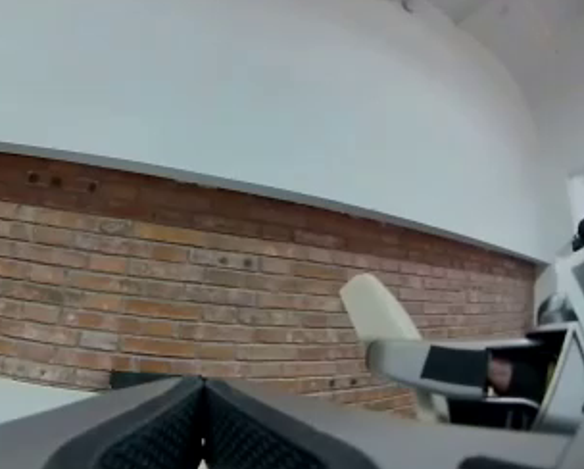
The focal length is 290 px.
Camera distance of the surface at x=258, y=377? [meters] 0.929 m.
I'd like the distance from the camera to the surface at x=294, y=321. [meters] 1.028 m.
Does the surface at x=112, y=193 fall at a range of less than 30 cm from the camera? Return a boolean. False
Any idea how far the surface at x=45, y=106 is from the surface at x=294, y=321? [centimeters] 106.2 cm.
